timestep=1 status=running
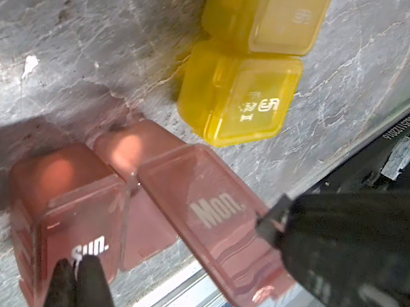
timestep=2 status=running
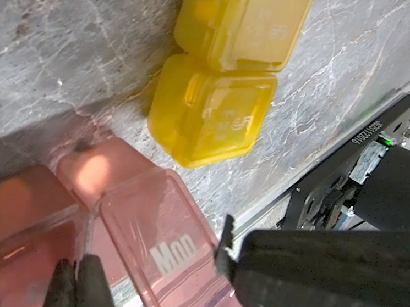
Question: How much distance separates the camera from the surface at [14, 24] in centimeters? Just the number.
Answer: 7.3

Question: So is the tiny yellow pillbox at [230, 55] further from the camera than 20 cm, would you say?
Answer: No

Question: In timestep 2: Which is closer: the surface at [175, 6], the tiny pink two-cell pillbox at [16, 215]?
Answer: tiny pink two-cell pillbox at [16, 215]

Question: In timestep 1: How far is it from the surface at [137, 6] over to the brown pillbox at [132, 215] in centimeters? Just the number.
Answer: 5.6

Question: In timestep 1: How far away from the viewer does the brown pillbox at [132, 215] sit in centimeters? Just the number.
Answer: 10.8

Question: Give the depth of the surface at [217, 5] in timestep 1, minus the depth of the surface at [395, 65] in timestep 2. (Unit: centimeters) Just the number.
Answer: -22.5

